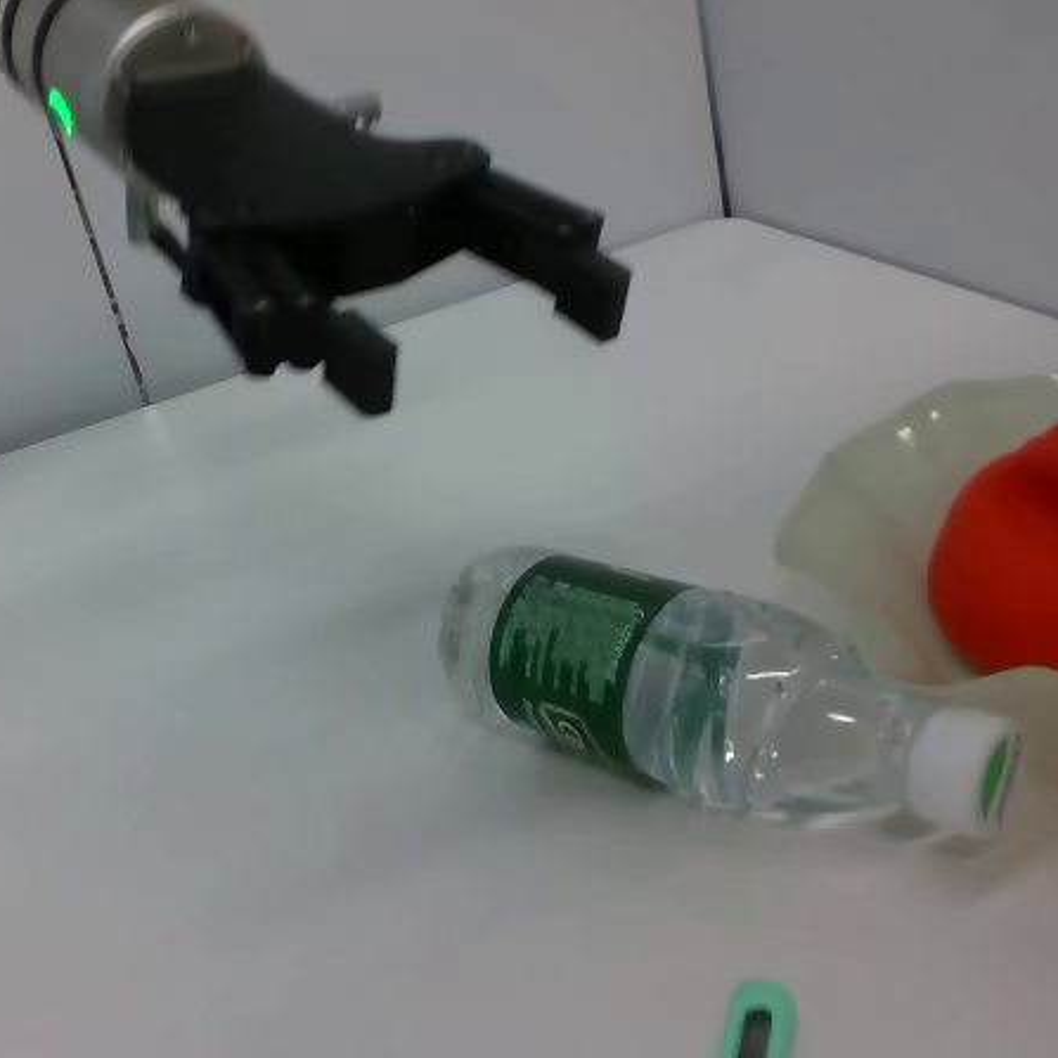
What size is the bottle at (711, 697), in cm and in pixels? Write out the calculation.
Actual size ≈ 18.0 cm
Edge pixels: (441, 630), (1013, 773)
Apparent size = √((1013 − 441)² + (773 − 630)²) = 590 px
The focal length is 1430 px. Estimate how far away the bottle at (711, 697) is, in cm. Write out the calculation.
Depth = focal length × actual size ÷ apparent size = 1430 × 18.0 ÷ 590 = 43.6 cm
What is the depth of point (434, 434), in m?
0.739
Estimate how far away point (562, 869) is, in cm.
42.3
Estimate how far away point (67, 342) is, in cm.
87.3
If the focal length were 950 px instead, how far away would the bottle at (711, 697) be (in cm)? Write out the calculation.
Depth = focal length × actual size ÷ apparent size = 950 × 18.0 ÷ 590 = 29.0 cm
